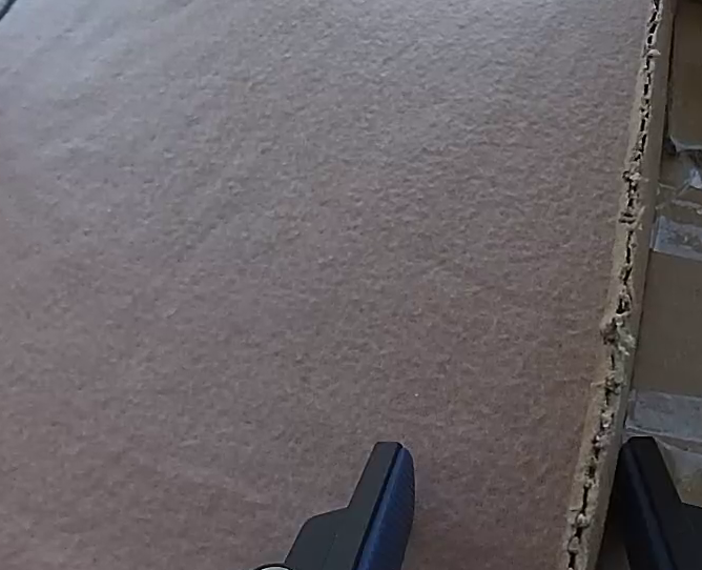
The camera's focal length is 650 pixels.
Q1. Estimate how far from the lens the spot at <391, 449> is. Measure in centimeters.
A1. 11.8 centimeters

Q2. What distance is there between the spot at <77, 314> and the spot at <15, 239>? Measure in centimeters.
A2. 4.4 centimeters

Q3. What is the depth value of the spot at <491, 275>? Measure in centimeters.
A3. 15.1 centimeters

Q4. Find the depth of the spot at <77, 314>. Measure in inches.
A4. 6.6 inches

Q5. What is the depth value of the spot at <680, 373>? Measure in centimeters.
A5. 12.6 centimeters

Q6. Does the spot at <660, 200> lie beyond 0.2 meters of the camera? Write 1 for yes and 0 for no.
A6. 0

